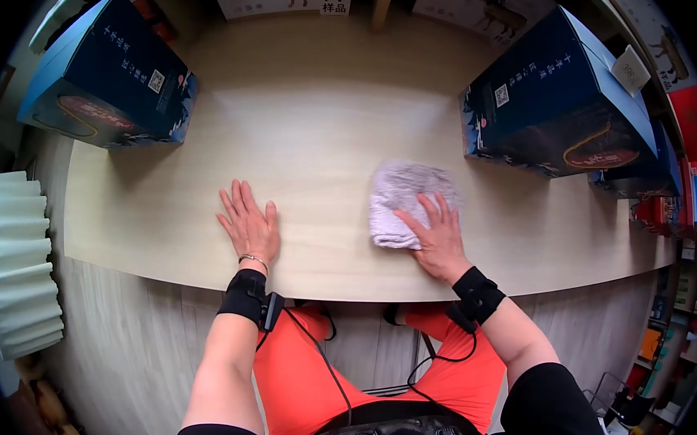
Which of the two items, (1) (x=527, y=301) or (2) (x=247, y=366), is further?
(1) (x=527, y=301)

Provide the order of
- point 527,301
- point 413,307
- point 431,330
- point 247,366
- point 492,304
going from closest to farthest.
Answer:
point 247,366, point 492,304, point 431,330, point 413,307, point 527,301

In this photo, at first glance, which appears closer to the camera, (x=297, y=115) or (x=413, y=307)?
(x=297, y=115)

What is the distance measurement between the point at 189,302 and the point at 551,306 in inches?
67.17

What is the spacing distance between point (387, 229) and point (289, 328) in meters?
0.263

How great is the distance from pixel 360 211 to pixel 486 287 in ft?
0.852

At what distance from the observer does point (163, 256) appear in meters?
0.425

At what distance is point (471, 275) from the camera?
384mm

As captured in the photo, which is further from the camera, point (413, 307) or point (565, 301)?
point (565, 301)

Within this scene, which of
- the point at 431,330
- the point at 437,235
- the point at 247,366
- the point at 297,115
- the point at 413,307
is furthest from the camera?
the point at 413,307

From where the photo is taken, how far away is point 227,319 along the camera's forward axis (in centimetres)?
28.0

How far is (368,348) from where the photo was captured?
2.833 feet

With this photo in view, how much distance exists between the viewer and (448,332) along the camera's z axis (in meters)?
0.527

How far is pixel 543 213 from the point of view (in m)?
0.505

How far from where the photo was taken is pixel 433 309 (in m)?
0.622

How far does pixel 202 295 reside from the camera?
815 millimetres

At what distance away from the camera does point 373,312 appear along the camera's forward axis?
85.9 centimetres

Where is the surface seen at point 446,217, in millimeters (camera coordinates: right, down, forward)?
(181, -2, 440)

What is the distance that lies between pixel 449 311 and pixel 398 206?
0.698ft

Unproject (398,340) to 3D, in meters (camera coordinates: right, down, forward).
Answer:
(0.192, 0.469, 0.860)

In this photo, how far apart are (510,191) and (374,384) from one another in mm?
874

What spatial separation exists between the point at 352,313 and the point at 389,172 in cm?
60.3

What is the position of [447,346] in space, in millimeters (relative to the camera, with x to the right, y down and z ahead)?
(222, 286, 475)
